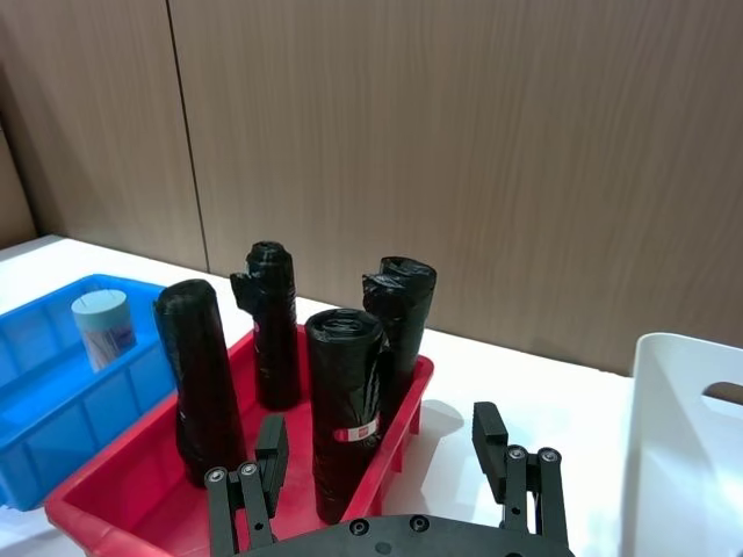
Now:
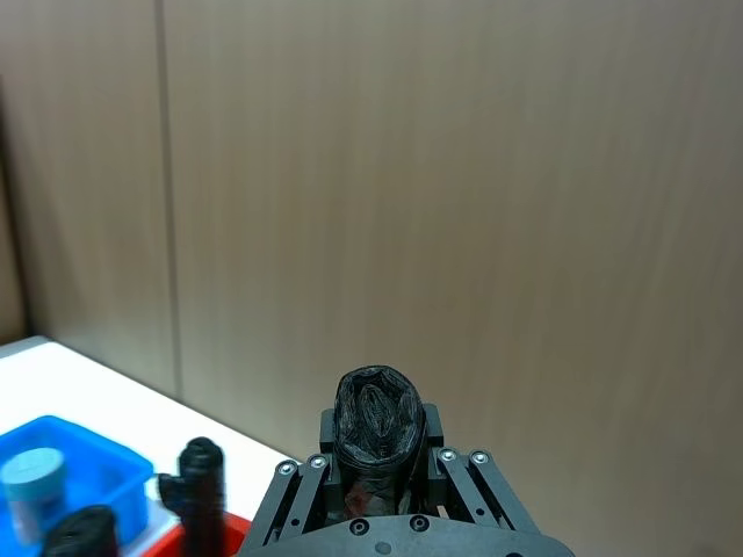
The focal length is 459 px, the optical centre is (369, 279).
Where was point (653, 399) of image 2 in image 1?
[678, 168]
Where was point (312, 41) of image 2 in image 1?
out of view
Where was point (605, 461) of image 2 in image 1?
[632, 239]
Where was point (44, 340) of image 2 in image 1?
[59, 238]
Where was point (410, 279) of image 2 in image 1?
[439, 92]
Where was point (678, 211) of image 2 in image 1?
out of view
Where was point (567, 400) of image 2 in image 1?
[596, 187]
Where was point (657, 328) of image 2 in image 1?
[685, 95]
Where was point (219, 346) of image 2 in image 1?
[246, 206]
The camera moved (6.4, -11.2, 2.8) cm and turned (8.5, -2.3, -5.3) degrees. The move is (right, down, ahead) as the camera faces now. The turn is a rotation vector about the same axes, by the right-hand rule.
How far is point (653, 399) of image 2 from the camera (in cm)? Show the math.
In image 1: (678, 168)
Lens distortion: small
With the camera's turn undone = (678, 168) rotated by (-8.5, 2.3, 5.3) degrees = (705, 266)
Disparity in y = 266 - 399 = -133 px
Pixels from centre = 266 - 279 = -13 px
Depth = (focal length * move down - pixels from centre * move ahead) / disparity = (459 * (-11.2) - (-13) * 2.8) / (-133) = (-5140.8 - (-36.4)) / (-133) = -5104.4 / (-133) = 38.4 cm
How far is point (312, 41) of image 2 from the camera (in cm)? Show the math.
In image 1: out of view, so can't triangulate
Depth: about 45.0 cm
